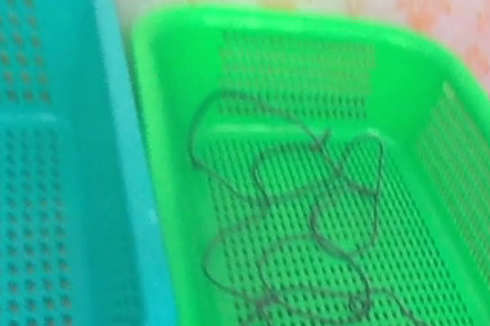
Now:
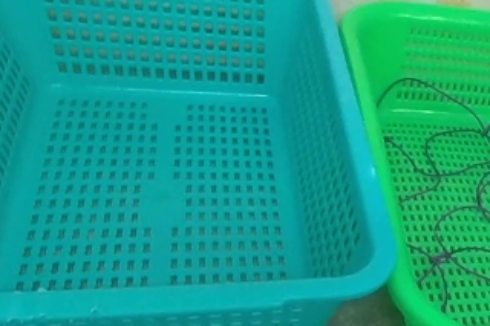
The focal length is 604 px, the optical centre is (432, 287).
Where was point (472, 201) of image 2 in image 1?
[306, 227]
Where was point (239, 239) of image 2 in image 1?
[9, 298]
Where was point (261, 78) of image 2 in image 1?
[45, 96]
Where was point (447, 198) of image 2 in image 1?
[277, 226]
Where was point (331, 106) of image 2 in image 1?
[110, 133]
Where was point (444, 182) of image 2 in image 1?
[274, 208]
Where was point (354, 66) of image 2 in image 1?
[142, 83]
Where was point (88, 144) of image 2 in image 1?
out of view
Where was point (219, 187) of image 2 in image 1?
out of view
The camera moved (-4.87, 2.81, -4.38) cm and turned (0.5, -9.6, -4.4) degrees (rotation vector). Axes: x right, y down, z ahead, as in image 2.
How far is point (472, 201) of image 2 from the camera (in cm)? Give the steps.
In image 1: (306, 227)
Lens distortion: small
Without the rotation = (306, 227) rotated by (-0.5, 9.6, 4.4) degrees = (414, 228)
Disparity in x = 414 - 472 = -58 px
Pixels from centre = 414 - 432 = -18 px
Depth = (focal length * move right - pixels from centre * move ahead) / disparity = (604 * (-4.87) - (-18) * (-4.38)) / (-58) = (-2941.48 - 78.84) / (-58) = -3020.32 / (-58) = 52.1 cm
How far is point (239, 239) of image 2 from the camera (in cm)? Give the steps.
In image 1: (9, 298)
Lens distortion: too large to triangulate
Estimated depth ~ 43.5 cm
